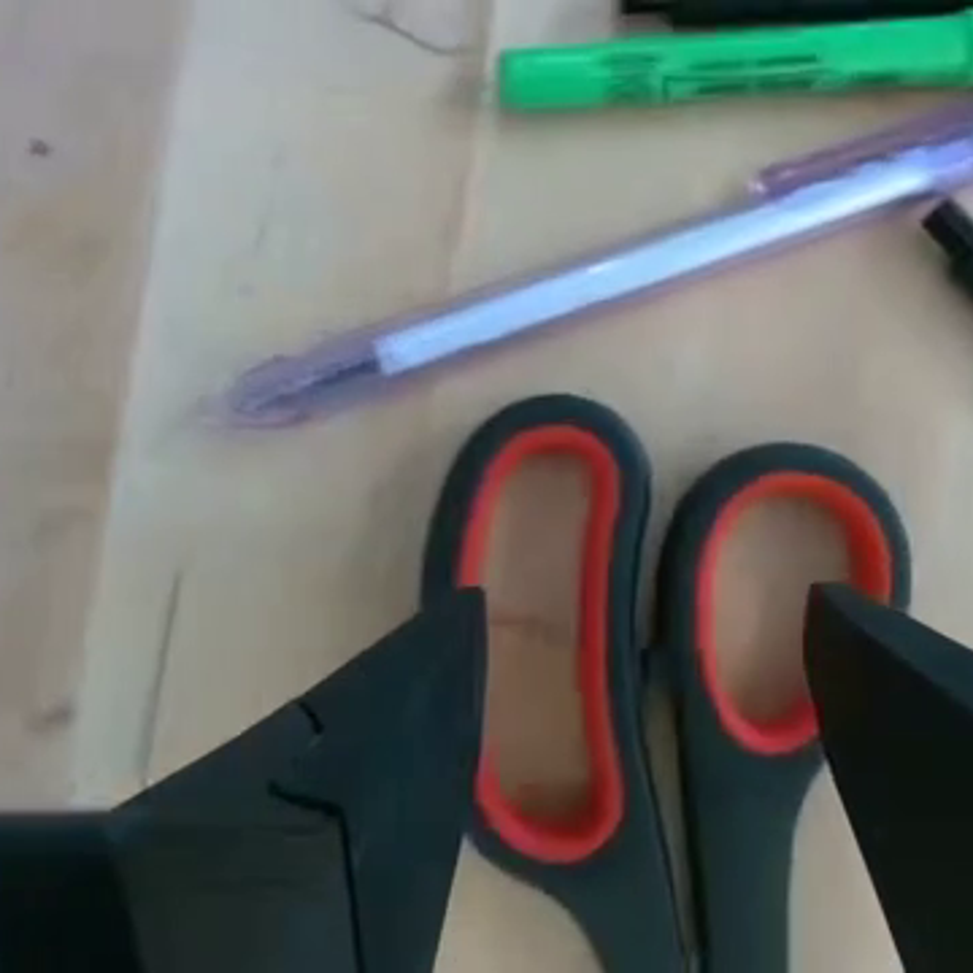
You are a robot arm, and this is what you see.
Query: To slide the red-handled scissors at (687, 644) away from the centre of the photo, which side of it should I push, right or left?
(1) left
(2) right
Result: (1)
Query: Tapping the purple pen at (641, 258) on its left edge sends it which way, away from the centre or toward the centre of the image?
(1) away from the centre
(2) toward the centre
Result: (1)
